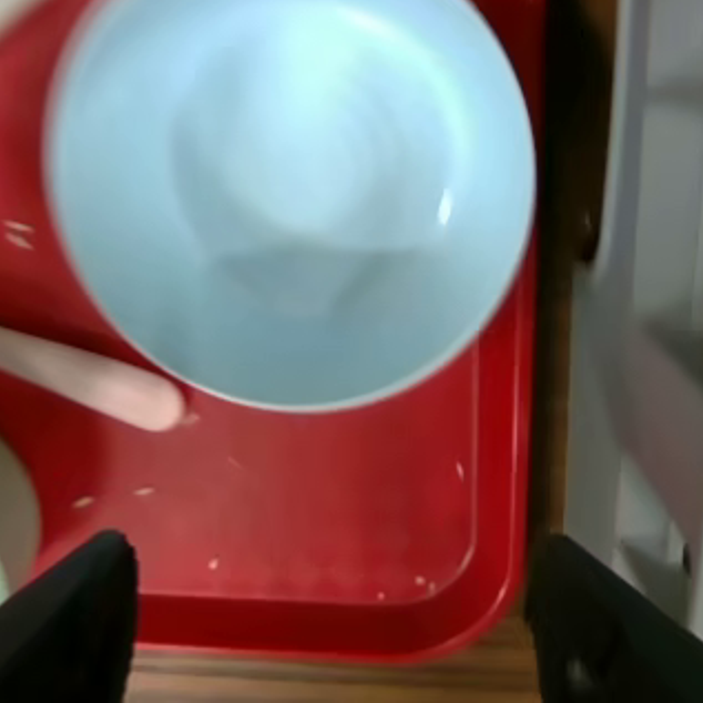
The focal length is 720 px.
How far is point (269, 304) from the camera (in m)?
0.23
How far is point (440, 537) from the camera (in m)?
0.26
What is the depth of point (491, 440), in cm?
23.7
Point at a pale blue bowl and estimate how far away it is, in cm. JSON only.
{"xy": [289, 160], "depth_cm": 21.7}
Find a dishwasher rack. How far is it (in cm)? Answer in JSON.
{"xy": [693, 238], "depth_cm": 15.4}
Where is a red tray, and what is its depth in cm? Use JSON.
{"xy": [296, 537], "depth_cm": 26.4}
